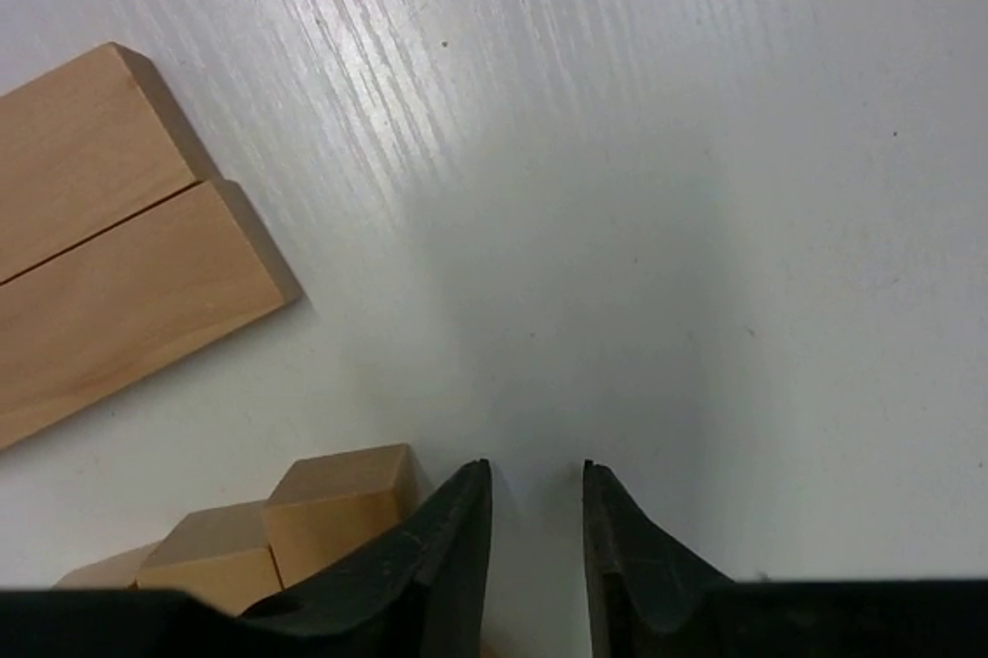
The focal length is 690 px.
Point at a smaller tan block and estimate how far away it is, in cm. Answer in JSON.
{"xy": [215, 557], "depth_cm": 12.6}
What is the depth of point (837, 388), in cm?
15.7
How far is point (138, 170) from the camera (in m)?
0.117
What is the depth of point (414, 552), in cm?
9.4
